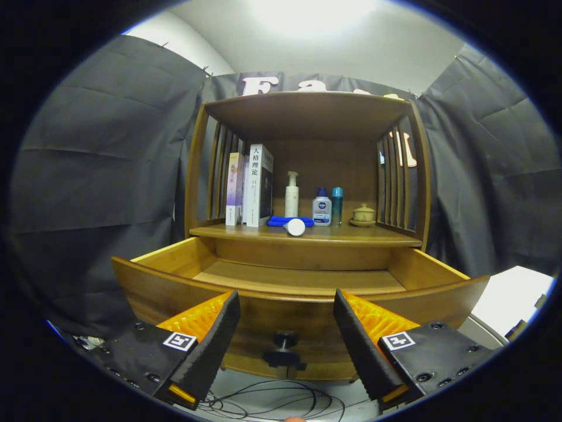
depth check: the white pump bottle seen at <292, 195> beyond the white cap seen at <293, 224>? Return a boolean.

true

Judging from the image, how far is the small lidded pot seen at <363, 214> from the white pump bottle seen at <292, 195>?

9.7 in

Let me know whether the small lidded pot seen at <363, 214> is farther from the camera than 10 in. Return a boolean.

true

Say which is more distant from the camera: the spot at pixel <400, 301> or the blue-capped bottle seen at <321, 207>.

the blue-capped bottle seen at <321, 207>

